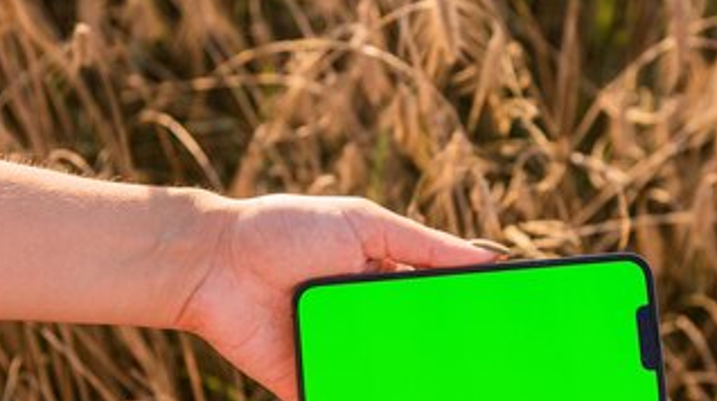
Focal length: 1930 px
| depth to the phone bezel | 77.7cm |
